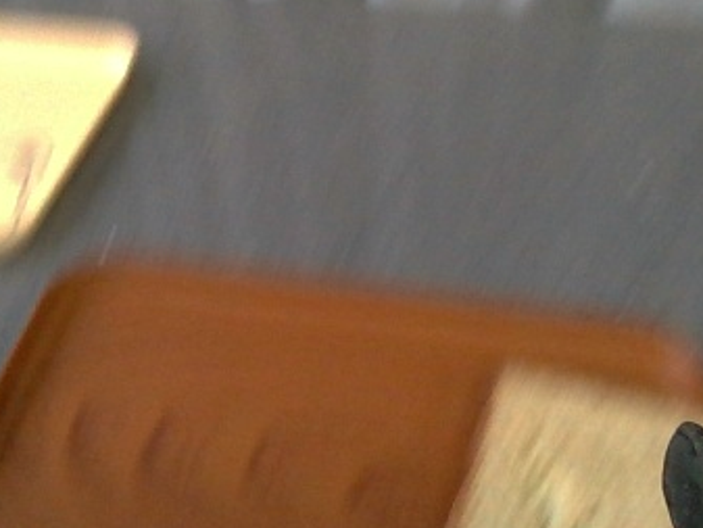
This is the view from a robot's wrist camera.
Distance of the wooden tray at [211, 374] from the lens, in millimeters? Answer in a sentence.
The z-distance from the camera to the wooden tray at [211, 374] is 371 mm.
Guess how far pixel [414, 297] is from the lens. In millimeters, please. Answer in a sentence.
Measured from the camera, pixel [414, 297] is 414 mm away.
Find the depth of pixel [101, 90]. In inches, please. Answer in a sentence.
The range from the camera to pixel [101, 90] is 21.0 in.
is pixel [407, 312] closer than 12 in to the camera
No
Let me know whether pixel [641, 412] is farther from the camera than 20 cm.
Yes
